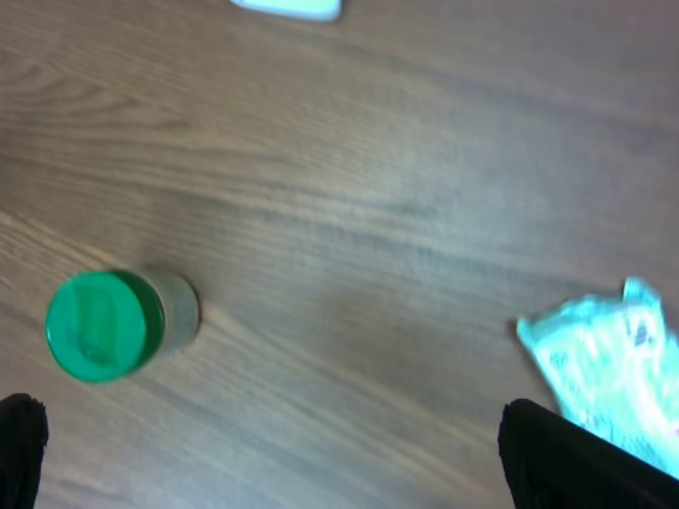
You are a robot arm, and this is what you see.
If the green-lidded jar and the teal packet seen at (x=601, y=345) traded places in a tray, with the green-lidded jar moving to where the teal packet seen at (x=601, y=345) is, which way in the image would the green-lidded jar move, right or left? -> right
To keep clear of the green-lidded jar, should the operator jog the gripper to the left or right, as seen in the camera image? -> right
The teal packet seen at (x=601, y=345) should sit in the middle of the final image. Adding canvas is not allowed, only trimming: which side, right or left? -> left
